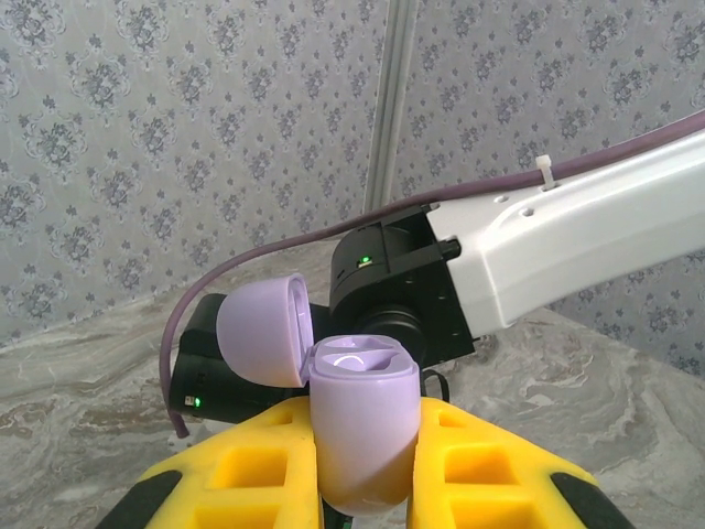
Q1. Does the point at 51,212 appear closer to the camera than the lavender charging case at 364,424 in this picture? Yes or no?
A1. No.

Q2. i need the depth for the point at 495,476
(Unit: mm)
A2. Depth: 69 millimetres.

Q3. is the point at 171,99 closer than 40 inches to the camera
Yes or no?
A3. Yes.

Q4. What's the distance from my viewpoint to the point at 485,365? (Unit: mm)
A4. Estimated at 591 millimetres.

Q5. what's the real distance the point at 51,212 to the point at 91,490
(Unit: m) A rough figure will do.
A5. Just about 0.33 metres.

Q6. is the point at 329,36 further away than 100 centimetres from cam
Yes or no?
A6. No.

